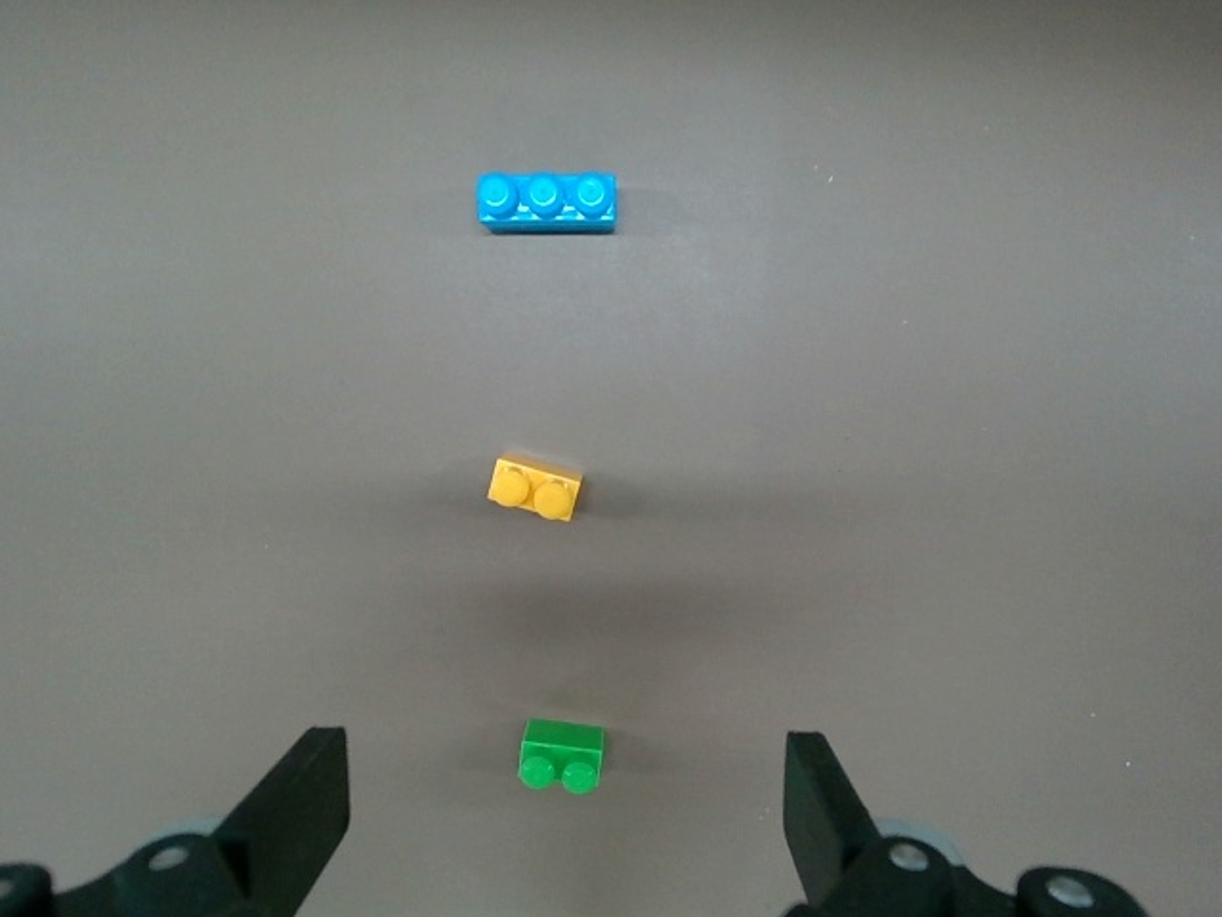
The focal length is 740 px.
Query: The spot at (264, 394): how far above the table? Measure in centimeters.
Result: 0 cm
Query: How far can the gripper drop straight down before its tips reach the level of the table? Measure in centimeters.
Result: 41 cm
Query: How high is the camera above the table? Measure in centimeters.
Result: 57 cm
